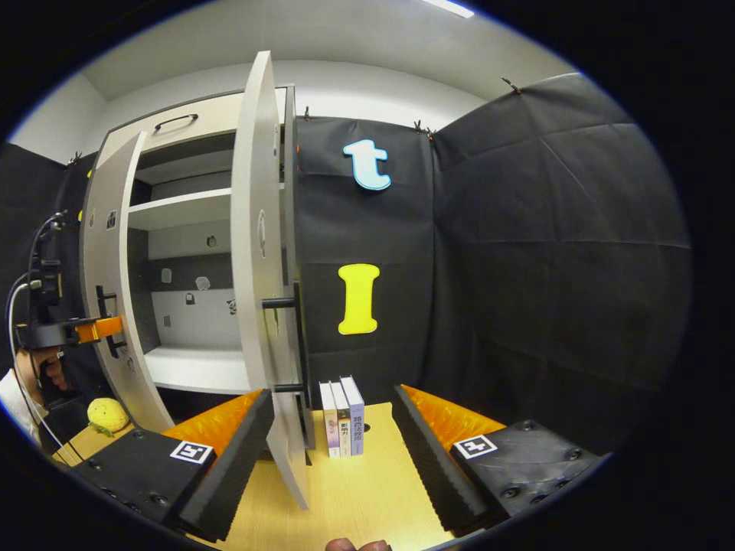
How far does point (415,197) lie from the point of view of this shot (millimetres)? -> 934
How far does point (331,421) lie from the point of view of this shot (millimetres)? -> 473
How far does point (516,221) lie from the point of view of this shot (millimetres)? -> 611
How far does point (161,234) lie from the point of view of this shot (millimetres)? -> 532
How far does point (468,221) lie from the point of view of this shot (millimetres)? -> 798
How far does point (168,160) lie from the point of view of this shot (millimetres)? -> 364
